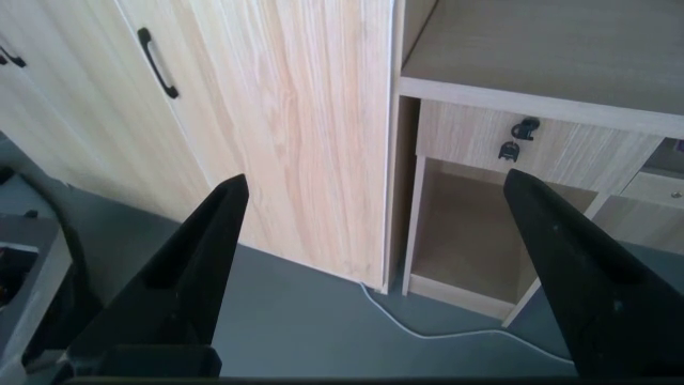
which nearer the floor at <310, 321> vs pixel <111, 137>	Pixel <111, 137>
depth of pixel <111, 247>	1013 millimeters
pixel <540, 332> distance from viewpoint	874 millimeters
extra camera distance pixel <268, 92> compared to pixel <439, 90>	88 millimeters
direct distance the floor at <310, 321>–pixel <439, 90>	681 millimeters
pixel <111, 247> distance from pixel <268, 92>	799 millimeters
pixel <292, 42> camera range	453 millimeters
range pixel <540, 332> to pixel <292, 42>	878 millimeters
